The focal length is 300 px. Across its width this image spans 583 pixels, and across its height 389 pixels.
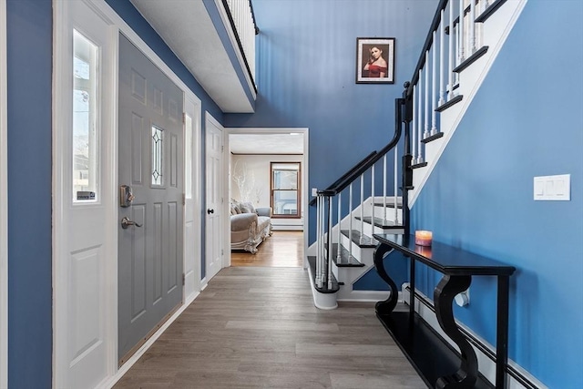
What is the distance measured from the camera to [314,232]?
403cm

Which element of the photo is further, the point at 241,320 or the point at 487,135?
the point at 241,320

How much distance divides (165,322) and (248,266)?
195cm

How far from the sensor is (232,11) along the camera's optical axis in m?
2.59

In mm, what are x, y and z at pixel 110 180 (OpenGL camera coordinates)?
(-1004, 76, -1642)

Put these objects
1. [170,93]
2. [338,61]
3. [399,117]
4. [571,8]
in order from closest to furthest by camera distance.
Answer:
1. [571,8]
2. [170,93]
3. [399,117]
4. [338,61]

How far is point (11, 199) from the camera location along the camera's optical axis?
106cm

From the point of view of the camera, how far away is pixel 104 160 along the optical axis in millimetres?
1612

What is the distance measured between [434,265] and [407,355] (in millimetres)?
780

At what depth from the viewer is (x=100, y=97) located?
1.58 metres

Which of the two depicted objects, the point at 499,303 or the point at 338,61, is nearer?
the point at 499,303

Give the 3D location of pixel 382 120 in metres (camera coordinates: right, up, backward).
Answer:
(1.22, 1.00, -3.99)

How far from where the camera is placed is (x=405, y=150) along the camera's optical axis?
273 centimetres

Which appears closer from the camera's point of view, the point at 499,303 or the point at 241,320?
the point at 499,303

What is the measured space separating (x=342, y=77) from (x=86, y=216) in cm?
352

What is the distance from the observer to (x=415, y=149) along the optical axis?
8.89 ft

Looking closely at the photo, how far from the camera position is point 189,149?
297cm

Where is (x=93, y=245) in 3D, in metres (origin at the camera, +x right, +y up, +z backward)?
(-1.02, -0.26, -1.52)

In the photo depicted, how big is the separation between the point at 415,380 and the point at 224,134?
3519mm

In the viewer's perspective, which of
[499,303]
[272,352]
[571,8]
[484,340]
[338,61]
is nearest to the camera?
[571,8]

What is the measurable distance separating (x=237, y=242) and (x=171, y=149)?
9.83ft

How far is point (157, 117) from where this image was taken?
86.1 inches

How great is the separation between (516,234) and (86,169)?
7.10 feet
